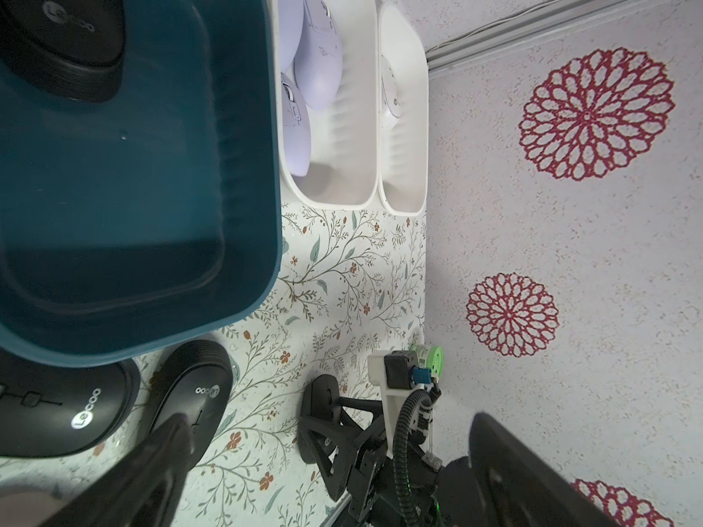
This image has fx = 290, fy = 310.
The three-part move needed to put the fingertips on the black mouse is 5.7 in left, 4.5 in up and 4.8 in forward.
